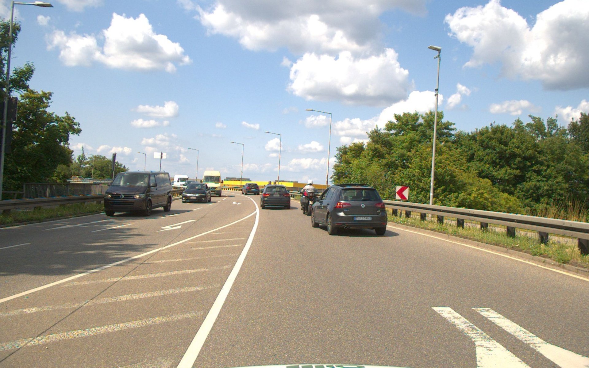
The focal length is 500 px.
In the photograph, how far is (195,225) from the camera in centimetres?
1767

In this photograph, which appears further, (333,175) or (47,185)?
(333,175)

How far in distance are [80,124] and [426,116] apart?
108 ft

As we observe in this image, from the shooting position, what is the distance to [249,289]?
714cm

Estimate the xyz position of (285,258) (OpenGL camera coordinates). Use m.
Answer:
(-0.29, -1.50, -10.07)

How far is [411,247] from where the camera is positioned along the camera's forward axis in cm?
1225

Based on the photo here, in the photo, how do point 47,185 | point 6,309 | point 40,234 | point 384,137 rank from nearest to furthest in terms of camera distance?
point 6,309
point 40,234
point 47,185
point 384,137

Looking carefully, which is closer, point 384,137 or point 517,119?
point 384,137

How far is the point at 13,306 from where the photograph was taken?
6.10 meters

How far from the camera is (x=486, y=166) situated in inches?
1690

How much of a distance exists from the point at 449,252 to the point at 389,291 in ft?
16.1

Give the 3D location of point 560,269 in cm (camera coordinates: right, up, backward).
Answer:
(494, -159, -938)

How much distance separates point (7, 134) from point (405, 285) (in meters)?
20.1

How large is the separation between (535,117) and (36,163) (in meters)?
48.6

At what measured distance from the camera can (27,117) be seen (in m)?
25.3

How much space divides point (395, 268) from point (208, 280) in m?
3.42

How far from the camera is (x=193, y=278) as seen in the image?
7966 mm

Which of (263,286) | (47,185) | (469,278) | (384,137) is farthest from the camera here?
(384,137)

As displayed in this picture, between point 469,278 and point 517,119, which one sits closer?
point 469,278

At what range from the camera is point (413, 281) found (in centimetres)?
779

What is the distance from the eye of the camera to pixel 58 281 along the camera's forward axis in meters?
7.57

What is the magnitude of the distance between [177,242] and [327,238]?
13.6 ft

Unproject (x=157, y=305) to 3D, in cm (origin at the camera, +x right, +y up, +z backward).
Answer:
(-176, -147, -614)
